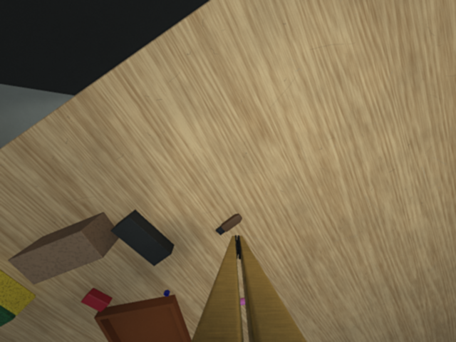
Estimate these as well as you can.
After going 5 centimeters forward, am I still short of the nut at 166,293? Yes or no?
yes
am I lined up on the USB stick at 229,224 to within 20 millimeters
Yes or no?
no
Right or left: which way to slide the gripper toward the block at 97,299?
left
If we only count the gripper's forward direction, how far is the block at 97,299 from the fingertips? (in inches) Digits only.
3.2
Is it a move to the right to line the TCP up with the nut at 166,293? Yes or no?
no
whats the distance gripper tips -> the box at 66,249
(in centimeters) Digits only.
22.4
